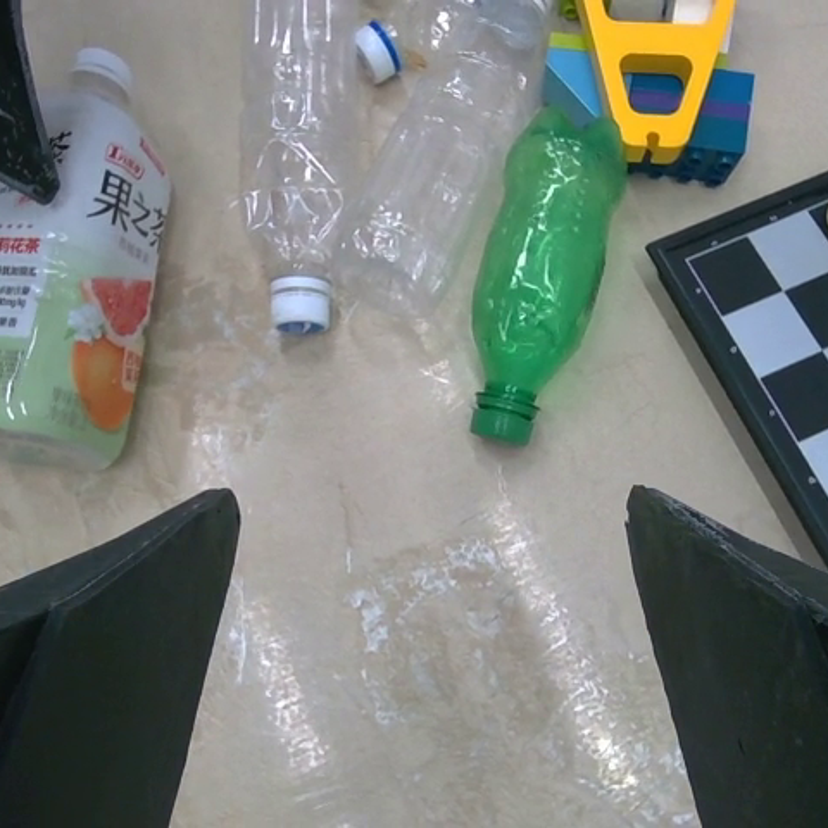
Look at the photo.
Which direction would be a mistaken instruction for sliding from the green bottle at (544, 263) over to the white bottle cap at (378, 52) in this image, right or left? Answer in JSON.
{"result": "right"}
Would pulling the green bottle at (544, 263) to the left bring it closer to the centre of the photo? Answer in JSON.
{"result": "yes"}
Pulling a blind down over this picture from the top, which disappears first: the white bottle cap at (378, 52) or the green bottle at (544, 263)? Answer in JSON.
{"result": "the white bottle cap"}
